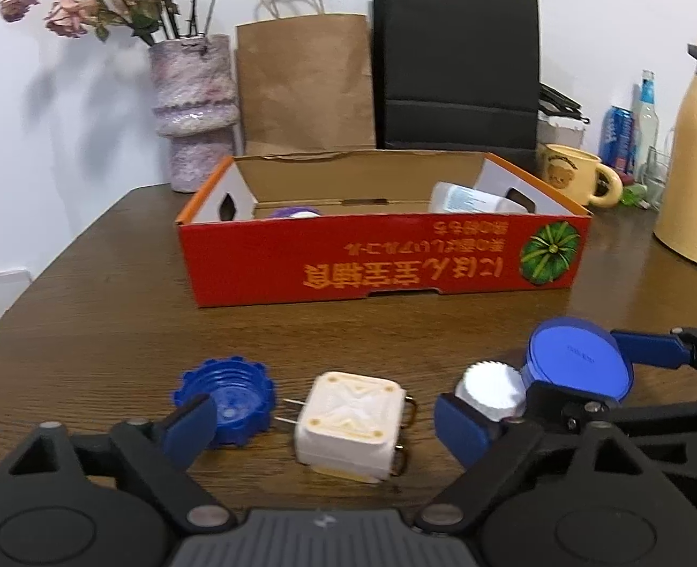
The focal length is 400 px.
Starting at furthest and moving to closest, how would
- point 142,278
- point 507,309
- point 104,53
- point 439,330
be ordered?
1. point 104,53
2. point 142,278
3. point 507,309
4. point 439,330

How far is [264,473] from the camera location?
176 mm

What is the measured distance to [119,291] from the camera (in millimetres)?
324

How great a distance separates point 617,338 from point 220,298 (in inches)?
10.87

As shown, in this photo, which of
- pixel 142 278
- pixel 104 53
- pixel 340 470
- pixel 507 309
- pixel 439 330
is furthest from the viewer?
pixel 104 53

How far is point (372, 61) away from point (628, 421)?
2.038 ft

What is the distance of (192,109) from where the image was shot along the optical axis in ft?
1.647

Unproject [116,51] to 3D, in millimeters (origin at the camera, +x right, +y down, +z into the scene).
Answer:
(-405, -422, 536)

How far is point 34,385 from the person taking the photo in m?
0.214

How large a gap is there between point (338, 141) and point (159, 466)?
0.585m

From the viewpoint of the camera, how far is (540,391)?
6.72 inches

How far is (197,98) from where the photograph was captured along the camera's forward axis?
0.495 m

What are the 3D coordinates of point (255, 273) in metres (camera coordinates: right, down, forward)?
(-0.068, -0.007, 0.287)

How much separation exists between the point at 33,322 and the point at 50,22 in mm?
385

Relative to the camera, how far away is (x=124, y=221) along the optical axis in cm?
48.6

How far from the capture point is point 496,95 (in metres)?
0.542

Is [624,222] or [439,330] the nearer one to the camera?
[439,330]

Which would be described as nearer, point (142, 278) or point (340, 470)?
point (340, 470)

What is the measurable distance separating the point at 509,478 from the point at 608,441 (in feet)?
0.108

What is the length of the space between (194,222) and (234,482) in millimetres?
196

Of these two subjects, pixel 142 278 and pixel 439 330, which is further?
pixel 142 278

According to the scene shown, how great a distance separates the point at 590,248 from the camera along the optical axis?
1.345ft

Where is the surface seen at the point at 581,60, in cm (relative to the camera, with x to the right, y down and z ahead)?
(47.6, -45.4, 61.5)
